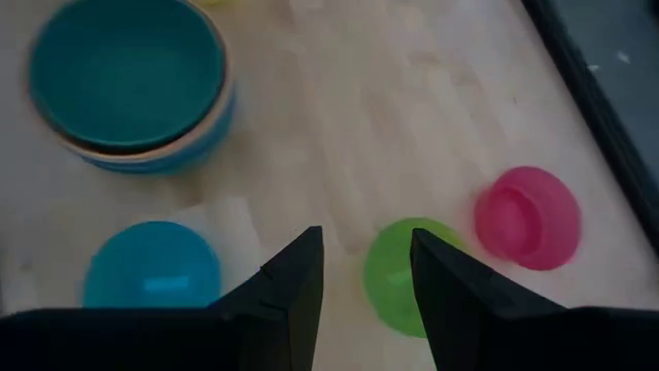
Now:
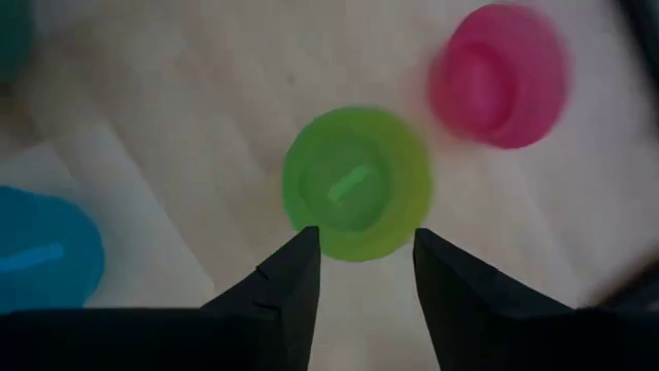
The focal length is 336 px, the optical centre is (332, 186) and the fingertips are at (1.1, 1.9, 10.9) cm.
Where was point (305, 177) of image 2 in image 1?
[374, 265]
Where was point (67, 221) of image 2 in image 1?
[200, 261]
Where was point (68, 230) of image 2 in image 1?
[198, 268]
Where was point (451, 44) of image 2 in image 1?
[493, 189]
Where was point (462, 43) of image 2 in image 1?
[502, 189]
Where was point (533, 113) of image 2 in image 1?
[554, 247]
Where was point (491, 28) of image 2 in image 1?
[524, 181]
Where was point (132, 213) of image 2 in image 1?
[243, 266]
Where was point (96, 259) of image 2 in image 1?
[210, 294]
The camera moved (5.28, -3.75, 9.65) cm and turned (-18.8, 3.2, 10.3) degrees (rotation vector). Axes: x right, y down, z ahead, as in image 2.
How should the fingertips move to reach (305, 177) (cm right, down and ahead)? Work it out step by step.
Same point in image 1: (374, 265)
Lens distortion: small
With the camera's turn undone = (374, 265) rotated by (18.8, -3.2, -10.3) degrees = (358, 147)
Parallax in x = 358 - 305 = 53 px
Pixels from centre = 358 - 332 = 26 px
Depth = (focal length × move right - pixels from centre × move ahead) / parallax = (336 × 5.28 - 26 × 9.65) / 53 = (1774.08 - 250.9) / 53 = 1523.18 / 53 = 28.7 cm
Right of the camera = (x - centre x) × depth / focal length = (305 - 332) × 28.7 / 336 = -2.3 cm
Down from the camera = (y - centre y) × depth / focal length = (177 - 186) × 28.7 / 336 = -0.8 cm
From the fingertips = (right, down, depth) - fingertips = (-2.3, -0.8, 28.7) - (1.1, 1.9, 10.9) = (-3.4, -2.7, 17.8) cm
Would the fingertips close on that exact spot? no
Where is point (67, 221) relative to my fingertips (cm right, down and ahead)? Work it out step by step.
Same point in image 1: (200, 261)
Lens distortion: small
With the camera's turn undone = (200, 261) rotated by (18.8, -3.2, -10.3) degrees = (188, 174)
Parallax in x = 188 - 67 = 121 px
Pixels from centre = 188 - 332 = -144 px
Depth = (focal length × move right - pixels from centre × move ahead) / parallax = (336 × 5.28 - (-144) × 9.65) / 121 = (1774.08 - (-1389.6)) / 121 = 3163.68 / 121 = 26.1 cm
Right of the camera ≈ -21.0 cm
Down from the camera ≈ 2.7 cm
From the fingertips = (right, down, depth) - fingertips = (-21.0, 2.7, 26.1) - (1.1, 1.9, 10.9) = (-22.1, 0.8, 15.2) cm
Would the fingertips close on that exact spot? no
